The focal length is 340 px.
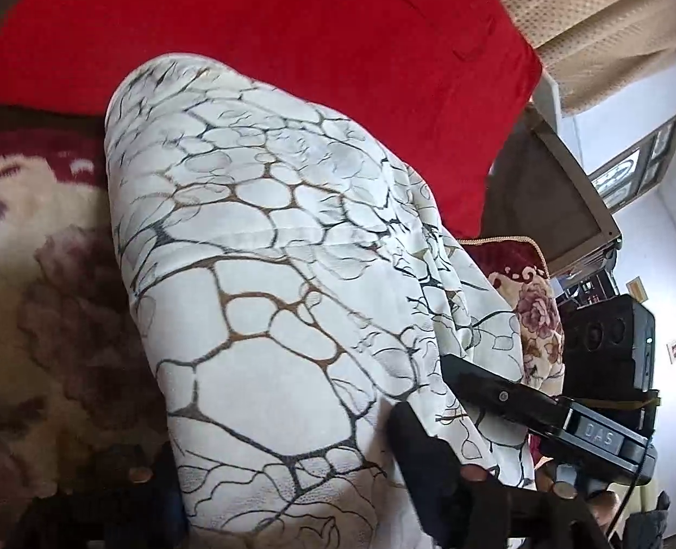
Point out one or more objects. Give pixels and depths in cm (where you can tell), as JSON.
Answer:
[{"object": "large white garment", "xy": [270, 297], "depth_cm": 10.7}, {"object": "red cushion", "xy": [277, 30]}]

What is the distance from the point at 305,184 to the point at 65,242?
14.7cm

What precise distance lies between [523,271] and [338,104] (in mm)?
600

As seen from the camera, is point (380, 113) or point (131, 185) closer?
point (131, 185)

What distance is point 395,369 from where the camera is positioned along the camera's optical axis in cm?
12.4

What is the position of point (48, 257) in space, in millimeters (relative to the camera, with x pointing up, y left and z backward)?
(17, 164, -138)

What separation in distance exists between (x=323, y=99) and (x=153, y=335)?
1.226ft

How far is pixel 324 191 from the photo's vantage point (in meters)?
0.15

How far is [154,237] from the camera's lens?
10.6cm

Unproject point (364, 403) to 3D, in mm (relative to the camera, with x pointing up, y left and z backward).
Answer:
(-43, -9, -106)

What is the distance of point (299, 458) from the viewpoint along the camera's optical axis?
0.09m

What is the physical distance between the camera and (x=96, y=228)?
0.17 metres

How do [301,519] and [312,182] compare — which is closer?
[301,519]

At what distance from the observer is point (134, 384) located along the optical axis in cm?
14.3

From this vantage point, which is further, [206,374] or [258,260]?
[258,260]

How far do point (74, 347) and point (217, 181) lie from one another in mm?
112

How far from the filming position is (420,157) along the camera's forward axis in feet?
1.72

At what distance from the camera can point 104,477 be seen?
105 mm
